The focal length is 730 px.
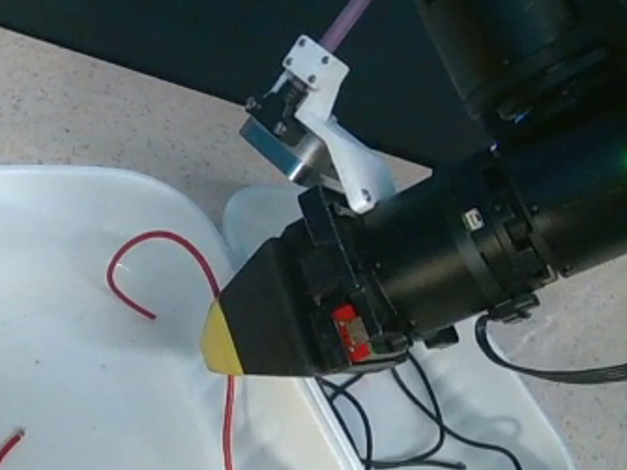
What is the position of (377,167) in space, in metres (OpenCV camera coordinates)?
(0.026, -0.028, 0.315)

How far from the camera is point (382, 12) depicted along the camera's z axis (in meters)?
0.628

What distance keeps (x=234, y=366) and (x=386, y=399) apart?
0.195 metres

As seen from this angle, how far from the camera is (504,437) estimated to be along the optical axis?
457 millimetres

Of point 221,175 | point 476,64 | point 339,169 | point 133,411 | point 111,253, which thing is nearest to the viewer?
point 476,64

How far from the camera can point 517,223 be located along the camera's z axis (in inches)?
10.17

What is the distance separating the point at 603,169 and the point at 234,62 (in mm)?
431

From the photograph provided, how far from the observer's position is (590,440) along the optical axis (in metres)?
0.572

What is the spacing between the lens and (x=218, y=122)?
0.610 metres

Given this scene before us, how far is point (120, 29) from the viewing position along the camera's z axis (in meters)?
0.577

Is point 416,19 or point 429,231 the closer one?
point 429,231

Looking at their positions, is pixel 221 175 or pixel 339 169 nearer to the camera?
pixel 339 169

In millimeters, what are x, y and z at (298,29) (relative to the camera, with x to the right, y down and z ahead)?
(-14, -170, 619)

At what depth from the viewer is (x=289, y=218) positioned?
484 mm

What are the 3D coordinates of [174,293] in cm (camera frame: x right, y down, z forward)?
(-8.1, 3.4, 41.8)

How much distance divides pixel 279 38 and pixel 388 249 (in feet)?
1.269

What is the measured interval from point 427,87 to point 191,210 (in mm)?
355

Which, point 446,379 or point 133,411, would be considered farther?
point 446,379

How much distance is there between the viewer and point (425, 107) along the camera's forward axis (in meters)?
0.710

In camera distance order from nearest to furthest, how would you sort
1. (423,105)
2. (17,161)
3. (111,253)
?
(111,253), (17,161), (423,105)

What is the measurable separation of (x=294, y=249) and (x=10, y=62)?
13.24 inches

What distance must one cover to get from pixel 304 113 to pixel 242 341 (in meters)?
0.098

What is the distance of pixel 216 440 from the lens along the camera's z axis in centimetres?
37.9
